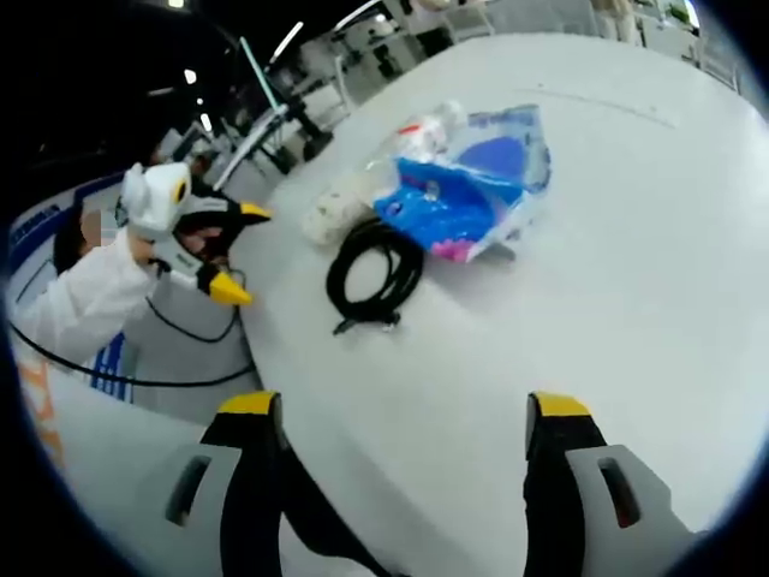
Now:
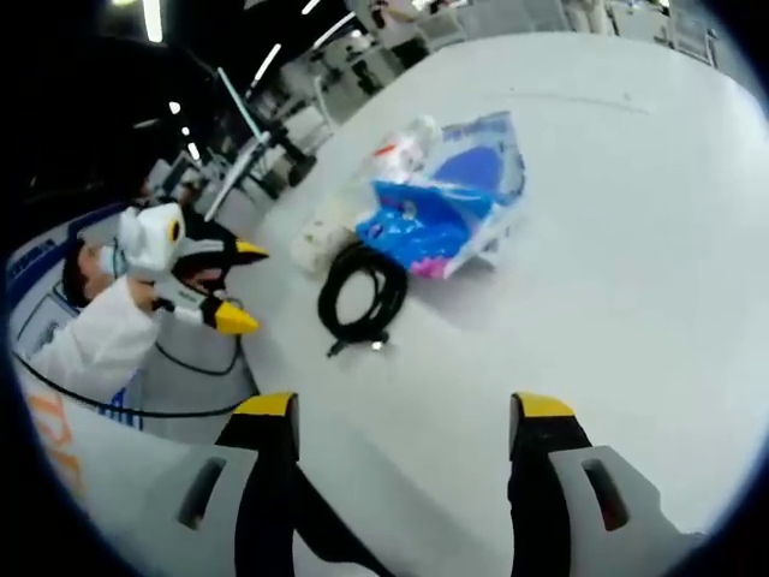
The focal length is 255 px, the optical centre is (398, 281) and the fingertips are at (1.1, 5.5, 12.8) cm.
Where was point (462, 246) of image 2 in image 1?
[488, 231]
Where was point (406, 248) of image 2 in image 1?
[428, 228]
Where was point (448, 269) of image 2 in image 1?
[472, 253]
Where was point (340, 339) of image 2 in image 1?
[348, 317]
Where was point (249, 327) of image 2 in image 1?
[242, 300]
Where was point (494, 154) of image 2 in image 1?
[519, 145]
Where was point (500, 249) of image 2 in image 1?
[522, 238]
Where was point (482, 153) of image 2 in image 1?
[507, 143]
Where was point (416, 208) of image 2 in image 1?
[439, 189]
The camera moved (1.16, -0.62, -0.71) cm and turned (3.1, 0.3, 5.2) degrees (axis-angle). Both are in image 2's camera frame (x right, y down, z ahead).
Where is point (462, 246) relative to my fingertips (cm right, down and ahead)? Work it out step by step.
In image 1: (488, 231)
Lens distortion: too large to triangulate
Estimated depth ≈ 16.0 cm
Right of the camera = (x - centre x) · depth / focal length = (462 - 398) · 16.0 / 255 = 4.0 cm
Down from the camera = (y - centre y) · depth / focal length = (246 - 281) · 16.0 / 255 = -2.2 cm
From the fingertips = (right, down, depth) - fingertips = (4.0, -2.2, 16.0) - (1.1, 5.5, 12.8) = (2.9, -7.7, 3.2) cm
Would the fingertips close on that exact spot? no
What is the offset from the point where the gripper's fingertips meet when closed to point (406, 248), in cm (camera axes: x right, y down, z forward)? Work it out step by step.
In image 1: (428, 228)
Lens distortion: small
With the camera's turn undone = (428, 228) rotated by (-3.1, -0.3, -5.2) degrees = (422, 240)
Parallax in x = 422 - 406 = 16 px
Pixels from centre = 422 - 398 = 24 px
Depth = (focal length · move right - pixels from centre · move ahead) / parallax = (255 · 1.16 - 24 · (-0.71)) / 16 = (295.8 - (-17.04)) / 16 = 312.84 / 16 = 19.6 cm
Right of the camera = (x - centre x) · depth / focal length = (406 - 398) · 19.6 / 255 = 0.6 cm
Down from the camera = (y - centre y) · depth / focal length = (248 - 281) · 19.6 / 255 = -2.5 cm
From the fingertips = (right, down, depth) - fingertips = (0.6, -2.5, 19.6) - (1.1, 5.5, 12.8) = (-0.5, -8.0, 6.8) cm
Would the fingertips close on that exact spot? no
